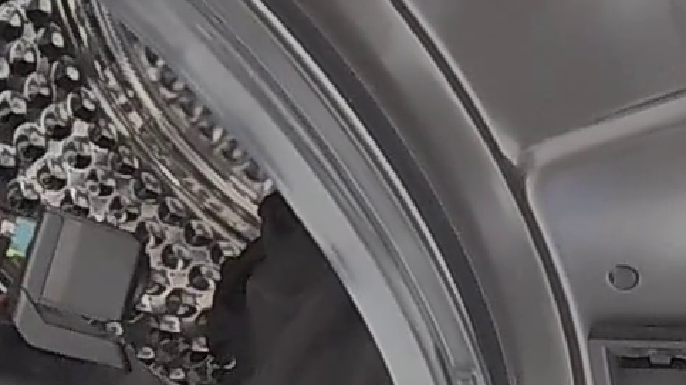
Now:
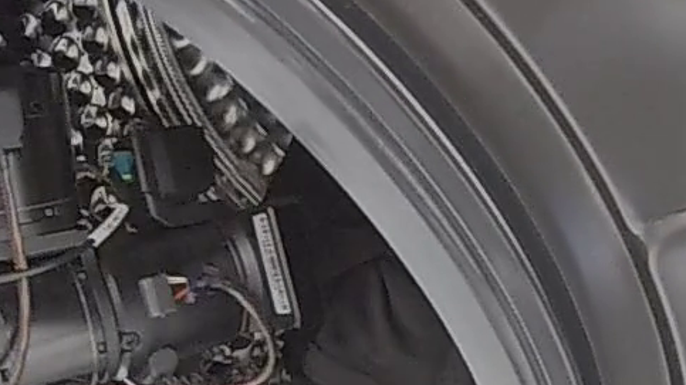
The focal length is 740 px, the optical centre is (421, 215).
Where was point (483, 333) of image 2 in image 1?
[368, 271]
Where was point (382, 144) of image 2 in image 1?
[256, 76]
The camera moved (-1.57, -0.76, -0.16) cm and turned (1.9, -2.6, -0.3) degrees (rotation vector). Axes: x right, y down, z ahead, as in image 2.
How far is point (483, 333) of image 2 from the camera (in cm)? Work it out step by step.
Match in image 1: (368, 271)
Lens distortion: small
Without the rotation = (368, 271) rotated by (-1.9, 2.6, 0.3) degrees = (401, 295)
Parallax in x = 401 - 483 = -82 px
Pixels from centre = 401 - 421 = -20 px
Depth = (focal length · move right - pixels from centre · move ahead) / parallax = (740 · (-1.57) - (-20) · (-0.16)) / (-82) = (-1161.8 - 3.2) / (-82) = -1165 / (-82) = 14.2 cm
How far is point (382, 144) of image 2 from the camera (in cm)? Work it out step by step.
Match in image 1: (256, 76)
Lens distortion: small
Without the rotation = (256, 76) rotated by (-1.9, 2.6, 0.3) degrees = (292, 102)
Parallax in x = 292 - 382 = -90 px
Pixels from centre = 292 - 421 = -129 px
Depth = (focal length · move right - pixels from centre · move ahead) / parallax = (740 · (-1.57) - (-129) · (-0.16)) / (-90) = (-1161.8 - 20.64) / (-90) = -1182.44 / (-90) = 13.1 cm
